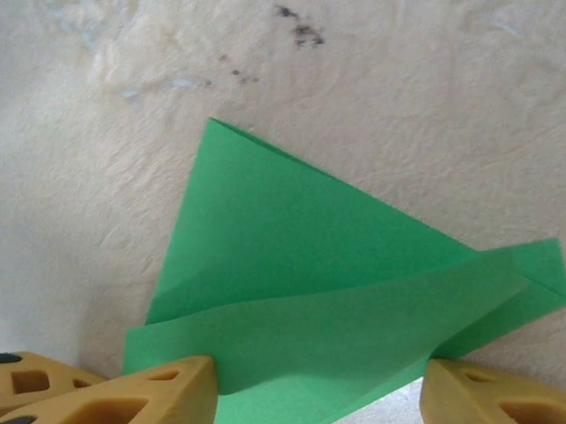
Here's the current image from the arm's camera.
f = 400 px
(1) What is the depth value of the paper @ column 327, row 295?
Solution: 0.085 m.
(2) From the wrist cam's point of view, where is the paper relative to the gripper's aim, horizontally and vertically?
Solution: Right 0.001 m, up 0.022 m.
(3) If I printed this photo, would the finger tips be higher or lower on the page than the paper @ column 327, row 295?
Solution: Lower.
